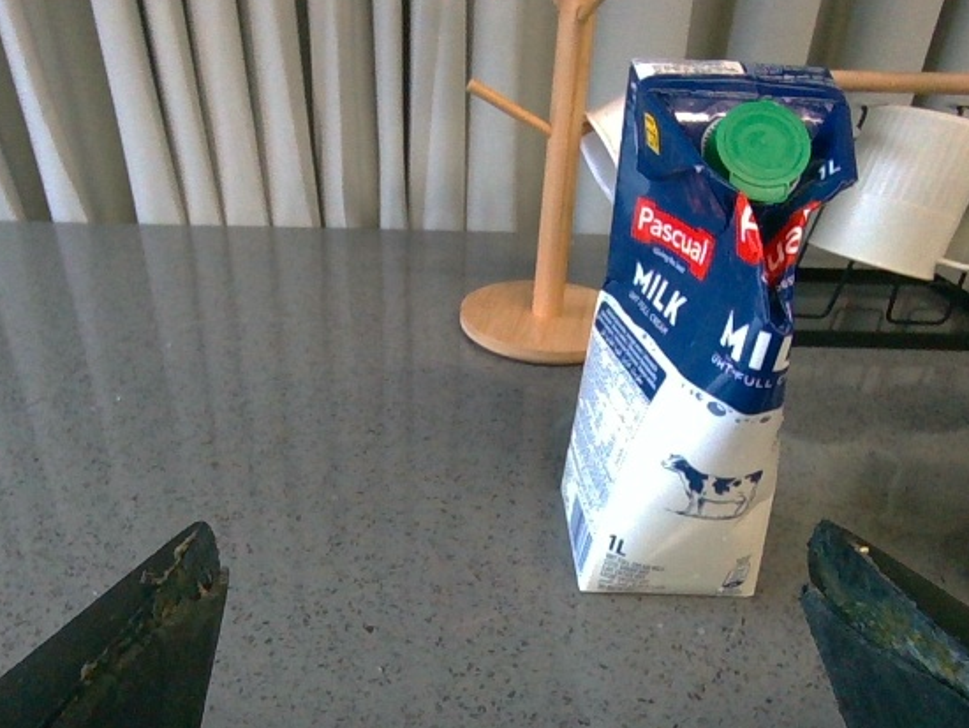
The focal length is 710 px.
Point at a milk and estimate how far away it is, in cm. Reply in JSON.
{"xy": [696, 339], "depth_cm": 23.3}
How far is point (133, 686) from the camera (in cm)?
7.5
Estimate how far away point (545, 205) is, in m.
0.478
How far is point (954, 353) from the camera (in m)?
0.517
